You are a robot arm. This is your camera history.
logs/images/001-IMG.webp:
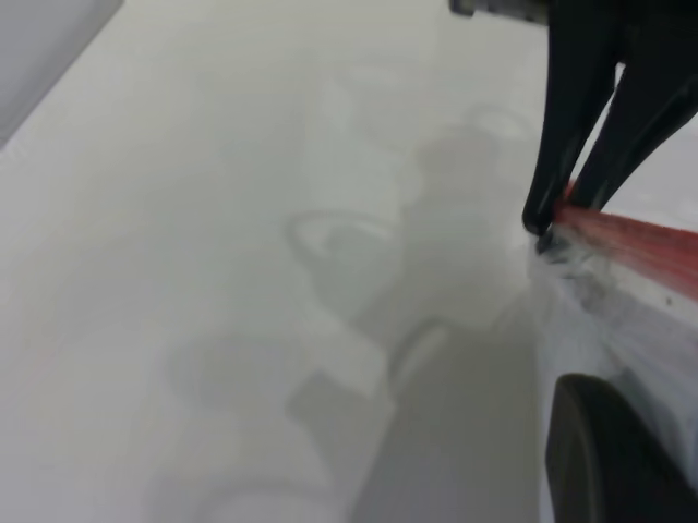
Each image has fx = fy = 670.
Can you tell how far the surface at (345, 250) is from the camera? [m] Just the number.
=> 0.313
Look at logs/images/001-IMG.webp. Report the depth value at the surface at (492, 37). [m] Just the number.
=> 0.384
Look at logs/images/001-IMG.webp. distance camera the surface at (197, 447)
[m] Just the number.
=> 0.263
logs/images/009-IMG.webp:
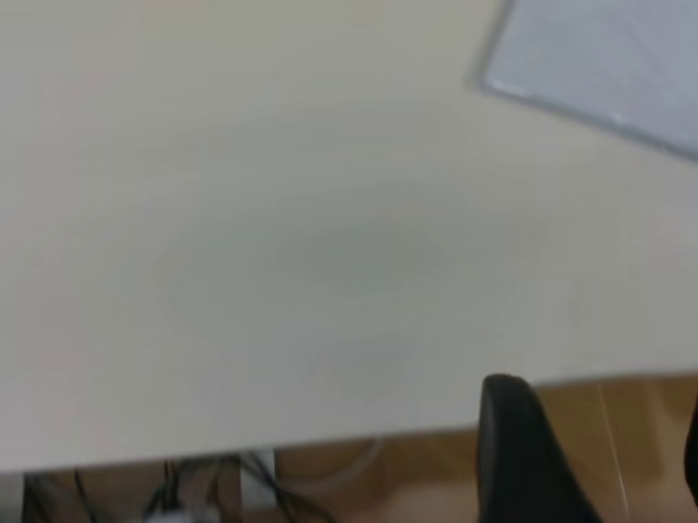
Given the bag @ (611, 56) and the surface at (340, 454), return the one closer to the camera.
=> bag @ (611, 56)
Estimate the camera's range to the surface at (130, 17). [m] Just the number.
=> 0.566
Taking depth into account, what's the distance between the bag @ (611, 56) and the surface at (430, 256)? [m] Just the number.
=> 0.224
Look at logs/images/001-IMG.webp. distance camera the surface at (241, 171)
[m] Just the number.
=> 0.328
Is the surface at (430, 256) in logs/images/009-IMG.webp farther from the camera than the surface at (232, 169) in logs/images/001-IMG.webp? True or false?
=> true
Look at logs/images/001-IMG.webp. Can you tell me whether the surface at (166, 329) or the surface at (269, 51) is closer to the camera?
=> surface at (166, 329)
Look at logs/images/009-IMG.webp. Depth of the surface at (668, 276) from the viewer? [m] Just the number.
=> 0.483
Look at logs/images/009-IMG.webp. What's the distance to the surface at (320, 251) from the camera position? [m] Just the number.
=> 0.496
